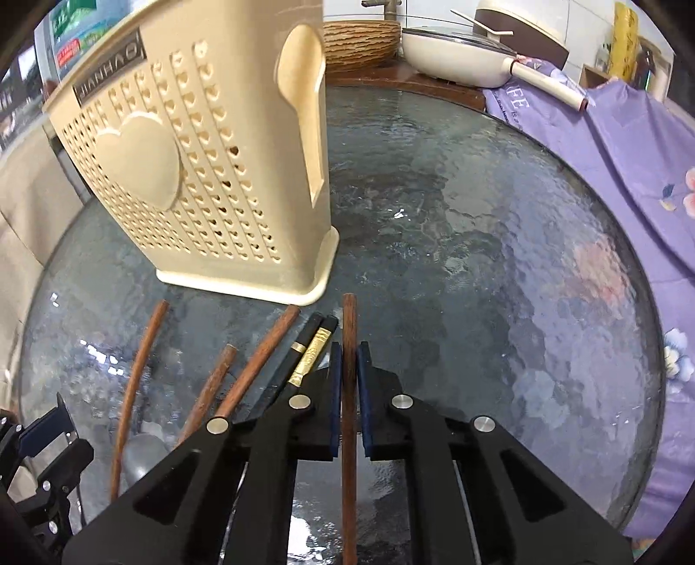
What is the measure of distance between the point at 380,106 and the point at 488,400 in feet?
1.300

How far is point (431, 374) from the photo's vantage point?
0.125 metres

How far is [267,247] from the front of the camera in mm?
115

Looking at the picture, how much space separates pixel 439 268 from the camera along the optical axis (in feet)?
0.532

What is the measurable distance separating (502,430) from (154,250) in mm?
197

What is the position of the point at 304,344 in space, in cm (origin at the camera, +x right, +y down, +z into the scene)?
(-2.2, 3.3, 13.2)

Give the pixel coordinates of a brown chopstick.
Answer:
(348,313)

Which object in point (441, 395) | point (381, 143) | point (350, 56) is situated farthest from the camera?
point (350, 56)

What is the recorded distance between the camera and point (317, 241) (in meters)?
0.139

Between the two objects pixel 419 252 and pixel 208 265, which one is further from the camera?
pixel 419 252

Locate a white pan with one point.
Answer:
[456,57]

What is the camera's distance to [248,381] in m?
0.121

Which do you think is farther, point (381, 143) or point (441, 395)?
point (381, 143)

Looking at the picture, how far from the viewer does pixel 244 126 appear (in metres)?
0.064

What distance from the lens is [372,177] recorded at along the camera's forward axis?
0.223 meters

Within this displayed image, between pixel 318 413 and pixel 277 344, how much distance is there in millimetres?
65

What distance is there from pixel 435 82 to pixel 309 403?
64.5 cm

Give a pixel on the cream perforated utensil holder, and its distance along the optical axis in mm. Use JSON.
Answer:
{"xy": [195, 173], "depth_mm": 81}

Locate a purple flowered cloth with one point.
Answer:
[629, 173]

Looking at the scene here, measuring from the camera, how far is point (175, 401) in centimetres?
11.8

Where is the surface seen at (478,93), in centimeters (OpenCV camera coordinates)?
(28.5, -40.8, 42.5)
